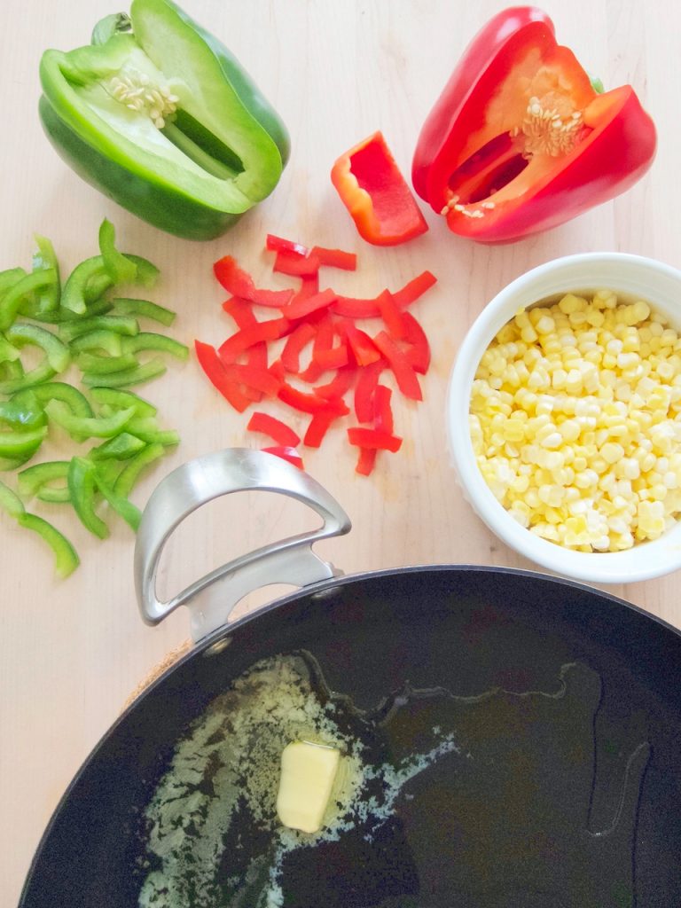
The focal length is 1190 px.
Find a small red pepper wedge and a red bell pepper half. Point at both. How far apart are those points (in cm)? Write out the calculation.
Small red pepper wedge: at (377, 193), depth ≈ 46.3 cm
Red bell pepper half: at (527, 136), depth ≈ 43.0 cm
Gap in the image plane ≈ 5.5 cm
Depth gap = 46.3 - 43.0 = 3.3 cm
Total distance = √(gap in the image plane² + depth gap²) = √(5.5² + 3.3²) = 6.4 cm
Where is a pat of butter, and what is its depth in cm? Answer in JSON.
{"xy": [306, 784], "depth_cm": 37.9}
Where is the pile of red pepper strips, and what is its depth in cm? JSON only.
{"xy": [327, 350], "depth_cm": 45.5}
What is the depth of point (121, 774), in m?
0.371
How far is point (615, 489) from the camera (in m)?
0.420
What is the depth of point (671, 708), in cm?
38.3
